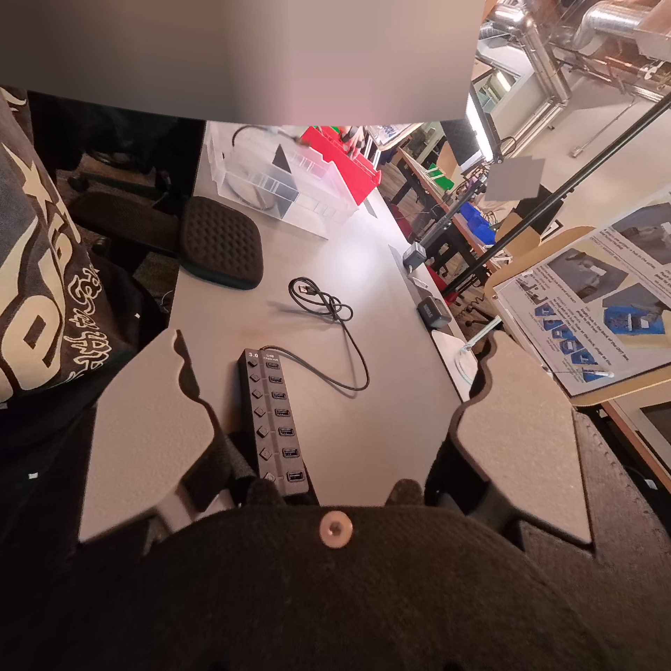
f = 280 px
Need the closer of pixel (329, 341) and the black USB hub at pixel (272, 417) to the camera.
the black USB hub at pixel (272, 417)
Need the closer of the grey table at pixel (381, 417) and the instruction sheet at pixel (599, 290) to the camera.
the grey table
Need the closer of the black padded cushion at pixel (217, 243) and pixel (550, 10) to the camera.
the black padded cushion at pixel (217, 243)
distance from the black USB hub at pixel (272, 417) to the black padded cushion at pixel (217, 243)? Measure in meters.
0.282 meters
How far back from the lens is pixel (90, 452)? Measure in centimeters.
6.6 centimeters
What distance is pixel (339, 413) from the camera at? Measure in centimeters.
39.4 centimeters
